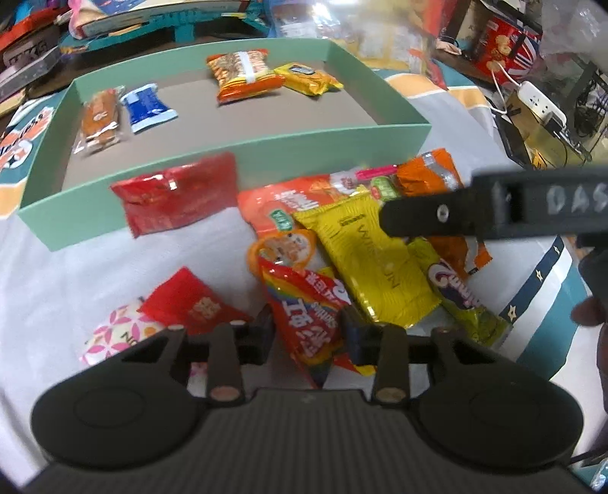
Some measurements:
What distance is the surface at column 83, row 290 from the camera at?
The depth is 0.162 m.
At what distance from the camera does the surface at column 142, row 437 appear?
Somewhere near 0.039 m.
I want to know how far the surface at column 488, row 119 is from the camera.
0.453 m.
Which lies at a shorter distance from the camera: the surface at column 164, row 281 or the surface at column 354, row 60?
The surface at column 164, row 281, I think.
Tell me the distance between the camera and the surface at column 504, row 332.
0.167 m.
